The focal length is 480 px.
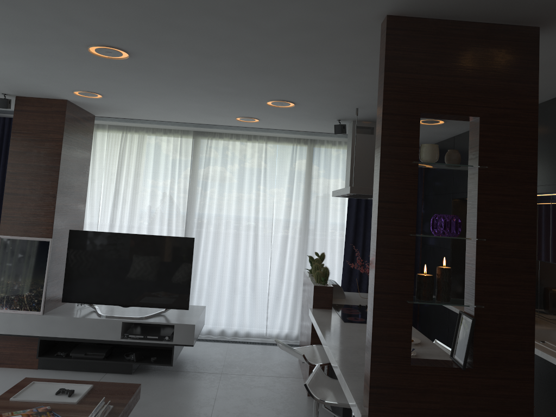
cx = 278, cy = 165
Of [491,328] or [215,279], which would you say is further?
[215,279]

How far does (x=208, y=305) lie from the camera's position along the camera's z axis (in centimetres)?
597

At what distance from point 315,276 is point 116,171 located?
3.12m

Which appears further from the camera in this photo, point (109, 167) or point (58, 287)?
point (109, 167)

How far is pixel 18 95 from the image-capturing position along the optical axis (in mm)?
4656

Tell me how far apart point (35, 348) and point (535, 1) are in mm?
4775

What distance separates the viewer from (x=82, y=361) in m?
4.46

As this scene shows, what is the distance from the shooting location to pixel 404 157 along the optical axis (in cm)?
218

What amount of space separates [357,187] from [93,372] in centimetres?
298

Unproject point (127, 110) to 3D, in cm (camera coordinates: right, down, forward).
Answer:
(-158, -58, 503)

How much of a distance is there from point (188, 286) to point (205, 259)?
1.34 m

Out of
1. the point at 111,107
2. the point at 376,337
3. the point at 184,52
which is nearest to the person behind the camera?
the point at 376,337

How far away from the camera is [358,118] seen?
15.2 ft

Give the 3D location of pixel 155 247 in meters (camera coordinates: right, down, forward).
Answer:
(-1.21, 0.81, 4.73)

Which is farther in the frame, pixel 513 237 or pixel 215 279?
pixel 215 279

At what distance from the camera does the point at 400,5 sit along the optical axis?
2.13 m

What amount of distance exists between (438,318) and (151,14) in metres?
4.51

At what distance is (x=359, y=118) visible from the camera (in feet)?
15.2

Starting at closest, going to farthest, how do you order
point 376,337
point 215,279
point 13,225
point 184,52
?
point 376,337
point 184,52
point 13,225
point 215,279

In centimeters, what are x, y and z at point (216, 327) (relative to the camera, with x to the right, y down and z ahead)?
(-76, 201, 594)

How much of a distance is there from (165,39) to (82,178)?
2.98 m

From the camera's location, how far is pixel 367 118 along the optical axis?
463 centimetres

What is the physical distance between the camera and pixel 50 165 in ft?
15.2
